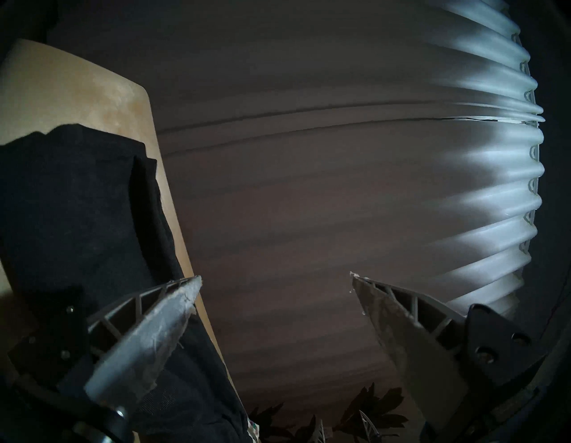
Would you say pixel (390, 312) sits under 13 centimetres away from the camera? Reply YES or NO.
YES
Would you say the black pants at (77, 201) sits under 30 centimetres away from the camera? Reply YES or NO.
YES
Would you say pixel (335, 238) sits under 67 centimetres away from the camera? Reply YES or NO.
NO
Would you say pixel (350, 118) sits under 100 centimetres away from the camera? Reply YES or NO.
YES
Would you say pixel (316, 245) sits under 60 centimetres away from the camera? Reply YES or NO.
NO
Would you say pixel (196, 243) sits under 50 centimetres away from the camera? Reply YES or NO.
NO
